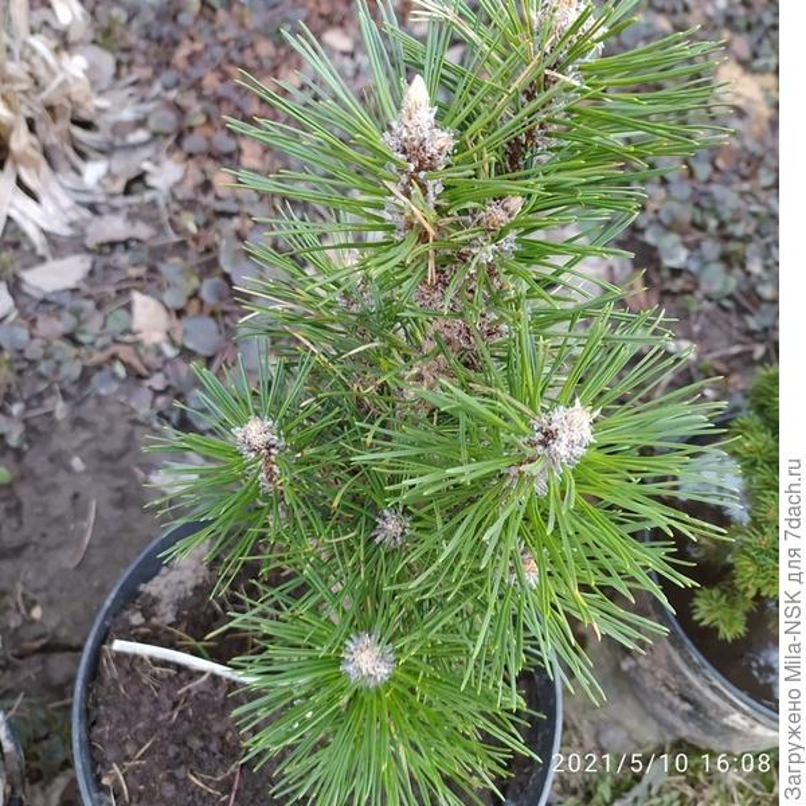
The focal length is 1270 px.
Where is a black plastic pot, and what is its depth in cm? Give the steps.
Pixel: (149, 570)
Edges: (81, 658), (556, 739)
Span in pixels = sqrt((556 - 81)^2 + (739 - 658)^2) = 482 px
Real span ≈ 21.5 cm
Depth = focal length * real span / span in pixels = 1270 * 21.5 / 482 = 56.6 cm
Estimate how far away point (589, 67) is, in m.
0.40
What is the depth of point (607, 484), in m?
0.41
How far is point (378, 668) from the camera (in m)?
0.46
